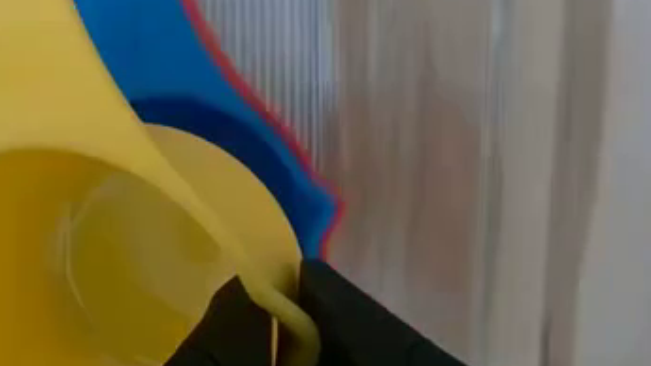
Find the distance between the spot at <119, 346> and the camera. Answer: roughly 13 centimeters
Compare the yellow cup at pixel <23, 244> with the spot at <134, 51>: which one is closer to the camera? Answer: the yellow cup at pixel <23, 244>
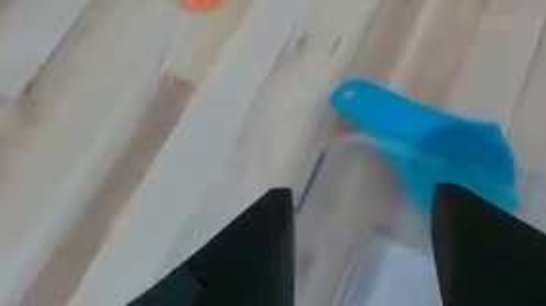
Find the distance between the spot at <186, 249> and the camera. Answer: roughly 42 centimeters
Compare the spot at <39, 182> with the light-blue cup at pixel <443, 150>: which one is closer to the camera? Answer: the light-blue cup at pixel <443, 150>
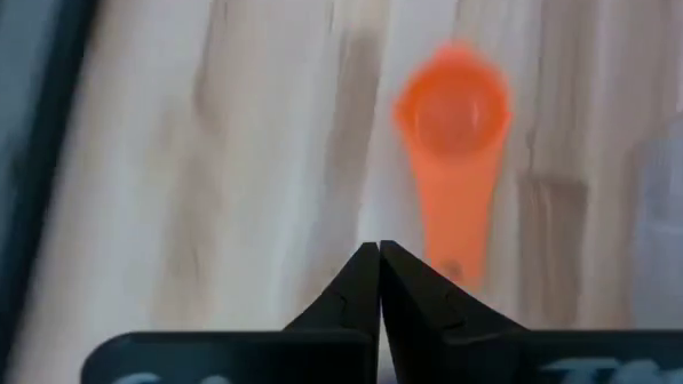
Find the distance between the spot at <256, 302> and the camera. Answer: roughly 24 centimeters
Compare the spot at <70, 53> with the orange measuring cup at pixel <452, 110>: which one is closer to the camera? Answer: the orange measuring cup at pixel <452, 110>
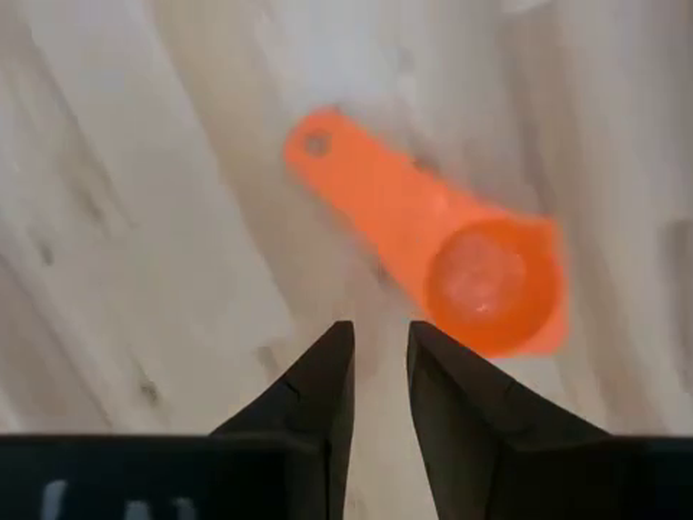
Find the distance between the orange measuring cup at pixel <449, 237> and the camera. Answer: roughly 19 centimeters
Compare the spot at <208, 210> with the spot at <455, 405>: which one is closer to the camera? Answer: the spot at <455, 405>
